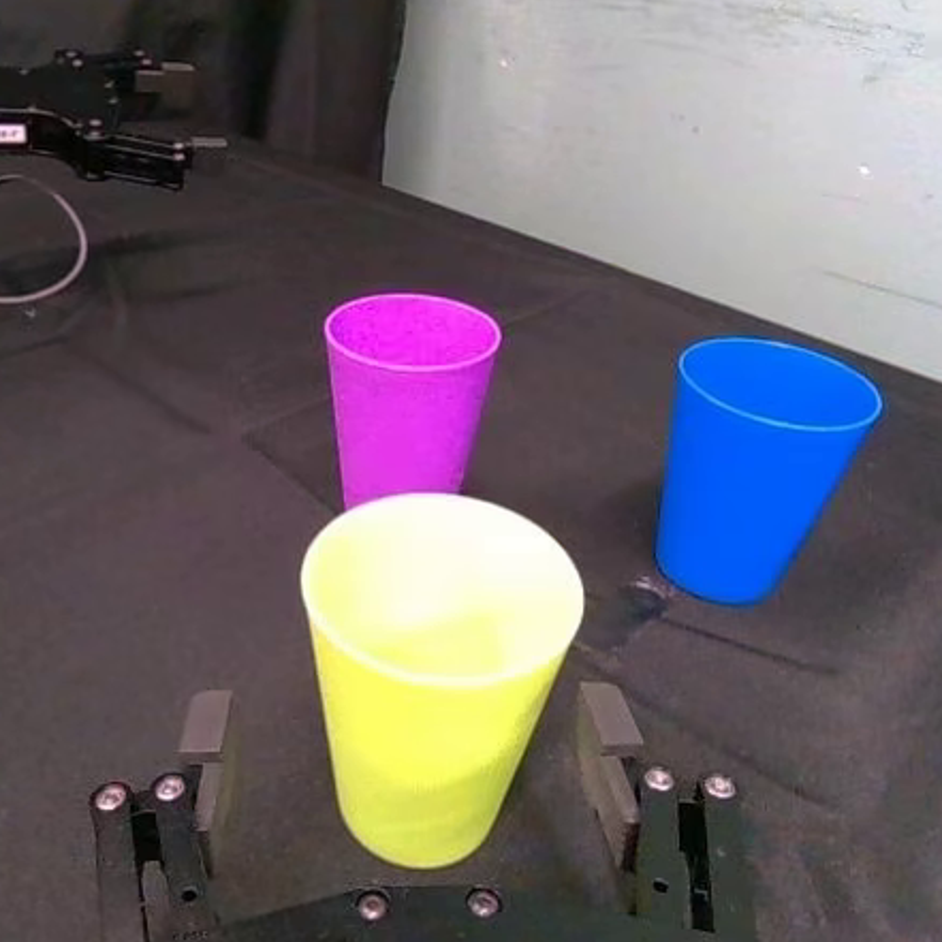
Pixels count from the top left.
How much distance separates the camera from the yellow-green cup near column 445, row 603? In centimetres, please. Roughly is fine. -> 23cm.
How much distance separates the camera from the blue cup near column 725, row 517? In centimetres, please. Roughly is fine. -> 28cm.
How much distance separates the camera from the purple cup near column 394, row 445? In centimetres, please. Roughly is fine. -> 30cm.
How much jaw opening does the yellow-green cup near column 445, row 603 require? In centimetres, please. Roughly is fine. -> 5cm.
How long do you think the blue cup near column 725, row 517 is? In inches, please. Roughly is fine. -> 4in.
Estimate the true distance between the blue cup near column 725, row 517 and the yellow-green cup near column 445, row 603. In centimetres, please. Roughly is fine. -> 12cm.
